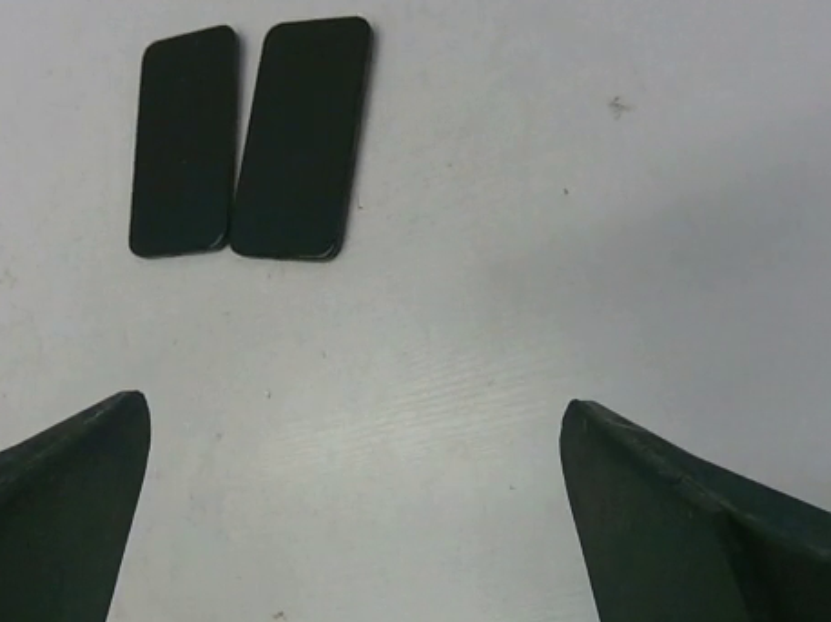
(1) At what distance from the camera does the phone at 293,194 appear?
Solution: 39.6 cm
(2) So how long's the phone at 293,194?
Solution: 13.9 cm
